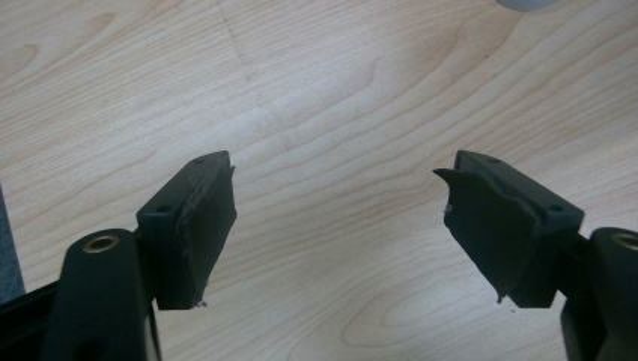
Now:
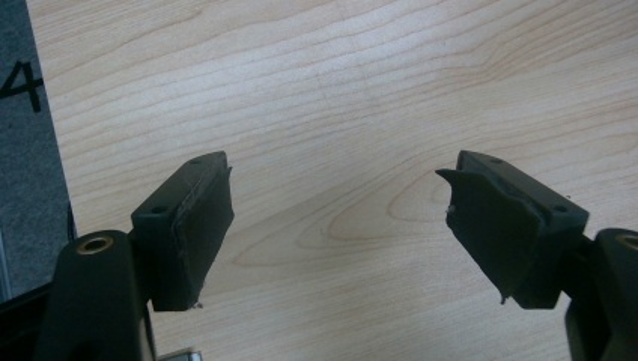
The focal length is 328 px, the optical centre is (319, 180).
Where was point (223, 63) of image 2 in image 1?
hidden
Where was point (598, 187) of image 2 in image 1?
hidden
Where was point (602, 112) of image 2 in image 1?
hidden
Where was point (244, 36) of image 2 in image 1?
hidden
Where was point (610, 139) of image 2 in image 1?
hidden
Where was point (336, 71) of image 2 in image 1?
[284, 202]
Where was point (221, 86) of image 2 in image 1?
hidden
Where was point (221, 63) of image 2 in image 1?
hidden
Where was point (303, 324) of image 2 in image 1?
out of view
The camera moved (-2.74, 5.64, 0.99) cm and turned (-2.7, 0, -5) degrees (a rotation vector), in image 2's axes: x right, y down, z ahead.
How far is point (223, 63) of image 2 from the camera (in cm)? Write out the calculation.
In image 1: hidden, so can't triangulate
Depth by eye ≈ 16.7 cm
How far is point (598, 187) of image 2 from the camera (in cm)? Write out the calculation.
In image 1: hidden, so can't triangulate
Depth by eye ≈ 15.1 cm
